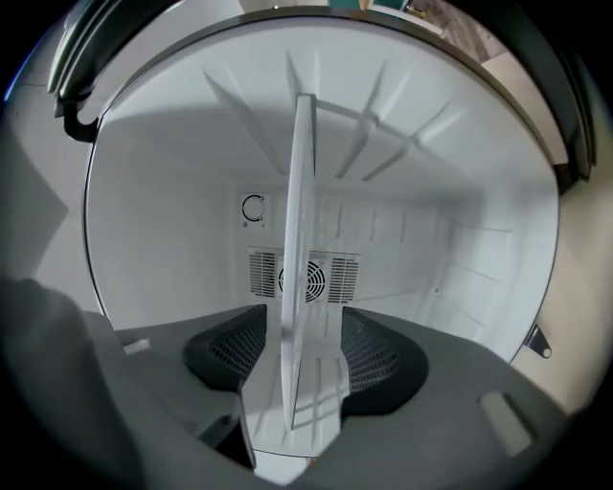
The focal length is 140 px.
Estimate the distance between the camera and point (298, 185). 6.5 centimeters
Estimate the distance between the camera and point (316, 364). 24.9 centimeters
Estimate the distance between the camera and point (428, 260). 23.7 centimeters
Estimate the distance between the camera and point (266, 133). 9.7 centimeters
Estimate the distance between the camera and point (361, 224). 23.8 centimeters
